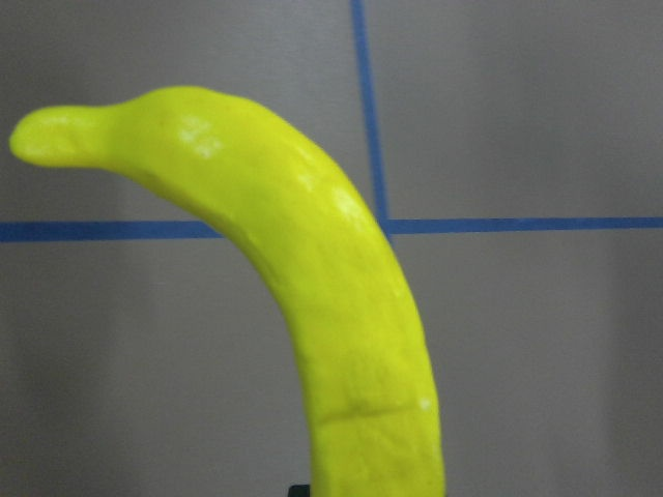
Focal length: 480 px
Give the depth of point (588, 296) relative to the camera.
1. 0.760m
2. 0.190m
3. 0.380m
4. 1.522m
3
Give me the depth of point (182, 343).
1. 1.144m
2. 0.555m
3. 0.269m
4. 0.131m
3
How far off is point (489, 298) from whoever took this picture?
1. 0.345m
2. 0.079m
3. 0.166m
1
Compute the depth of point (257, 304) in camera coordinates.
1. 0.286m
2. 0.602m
1
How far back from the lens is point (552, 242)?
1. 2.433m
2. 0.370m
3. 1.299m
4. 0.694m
2
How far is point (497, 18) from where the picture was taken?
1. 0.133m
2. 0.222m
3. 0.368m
3
